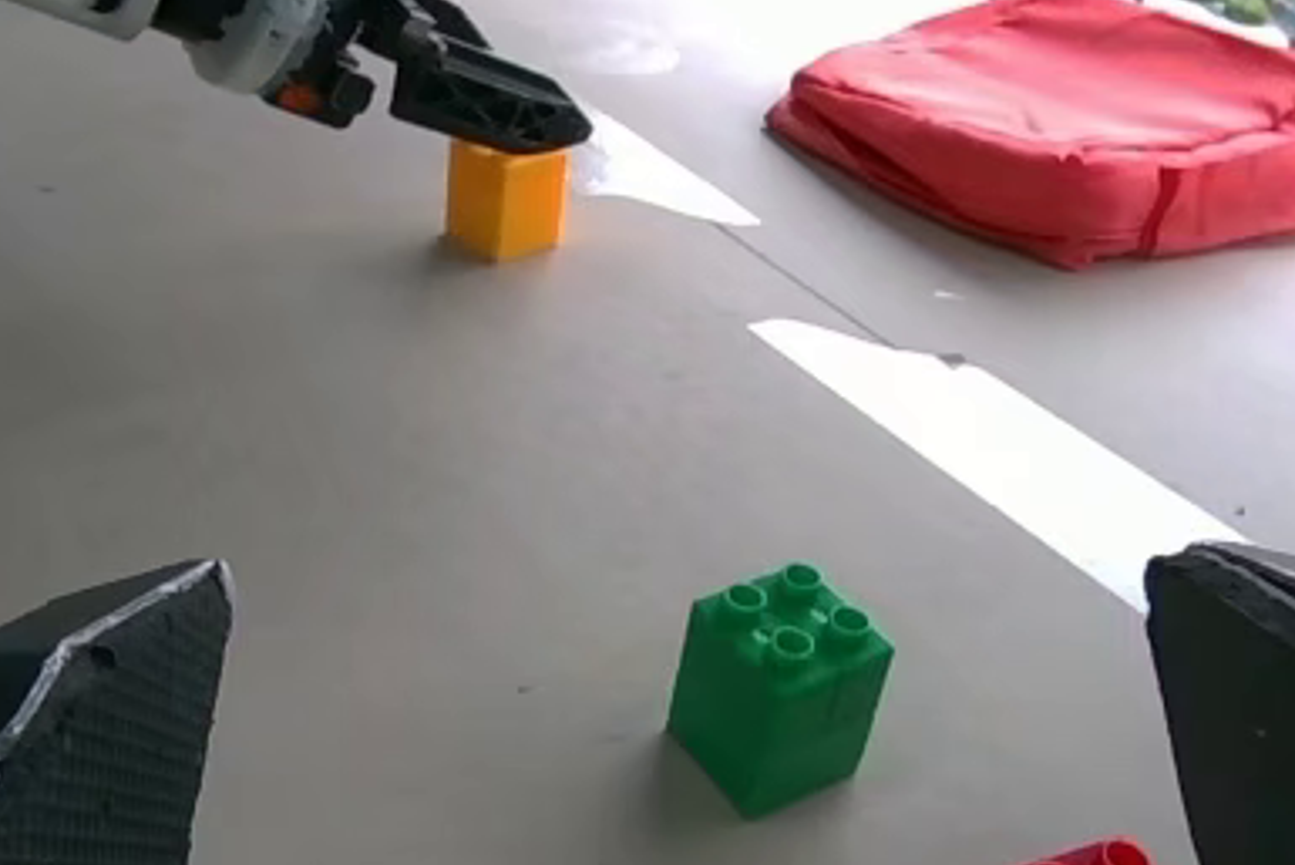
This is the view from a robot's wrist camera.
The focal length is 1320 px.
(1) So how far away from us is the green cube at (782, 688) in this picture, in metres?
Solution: 0.256 metres.
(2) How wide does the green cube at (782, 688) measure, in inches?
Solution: 1.9 inches.
